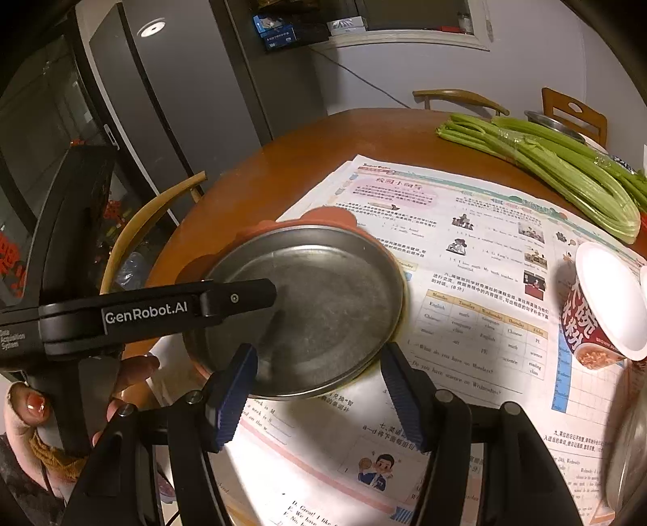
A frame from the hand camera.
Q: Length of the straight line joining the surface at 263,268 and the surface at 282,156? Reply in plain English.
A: I'd say 331 millimetres.
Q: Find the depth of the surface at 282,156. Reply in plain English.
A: I'd estimate 422 millimetres.
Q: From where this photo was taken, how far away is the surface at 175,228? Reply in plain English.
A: About 1513 millimetres from the camera.
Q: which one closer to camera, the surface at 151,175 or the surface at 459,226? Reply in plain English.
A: Pretty sure it's the surface at 459,226.
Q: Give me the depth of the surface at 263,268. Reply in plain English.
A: 184 millimetres, roughly.
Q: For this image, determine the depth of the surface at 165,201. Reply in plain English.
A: I'd estimate 592 millimetres.
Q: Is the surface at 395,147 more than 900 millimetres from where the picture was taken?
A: No.
